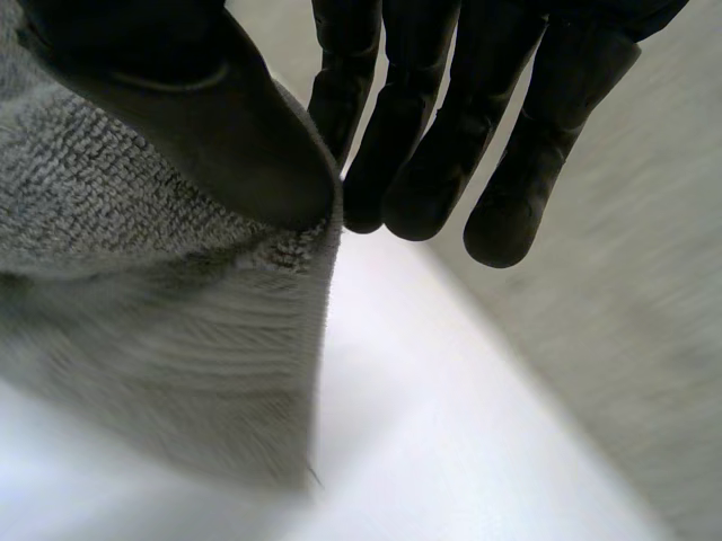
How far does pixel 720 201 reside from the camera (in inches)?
18.26

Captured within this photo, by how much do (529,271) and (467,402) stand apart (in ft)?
0.64

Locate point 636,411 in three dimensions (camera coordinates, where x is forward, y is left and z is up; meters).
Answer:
(0.525, -0.333, -0.173)

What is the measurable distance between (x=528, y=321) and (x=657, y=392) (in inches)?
6.34

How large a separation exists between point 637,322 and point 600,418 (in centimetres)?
12.9

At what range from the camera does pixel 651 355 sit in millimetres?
512

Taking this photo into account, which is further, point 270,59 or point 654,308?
point 270,59

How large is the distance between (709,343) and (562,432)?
0.20m

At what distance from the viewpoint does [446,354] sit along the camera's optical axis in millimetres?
542

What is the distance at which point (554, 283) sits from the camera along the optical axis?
0.56 m

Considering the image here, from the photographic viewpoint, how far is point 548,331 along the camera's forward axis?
57.1 centimetres

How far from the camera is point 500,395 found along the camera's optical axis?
556mm

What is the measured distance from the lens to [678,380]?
19.67 inches

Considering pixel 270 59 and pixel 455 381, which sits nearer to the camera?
pixel 455 381

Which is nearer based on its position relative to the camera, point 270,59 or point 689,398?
point 689,398

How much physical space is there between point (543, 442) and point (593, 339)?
0.463ft

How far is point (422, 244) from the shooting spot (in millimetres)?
669

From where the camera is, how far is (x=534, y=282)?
57.8cm

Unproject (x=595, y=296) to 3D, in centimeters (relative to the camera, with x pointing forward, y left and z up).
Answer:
(53.9, -29.0, -3.7)

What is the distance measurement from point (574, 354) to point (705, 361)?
132 mm

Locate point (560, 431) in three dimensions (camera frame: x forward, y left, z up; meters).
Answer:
(0.571, -0.263, -0.213)
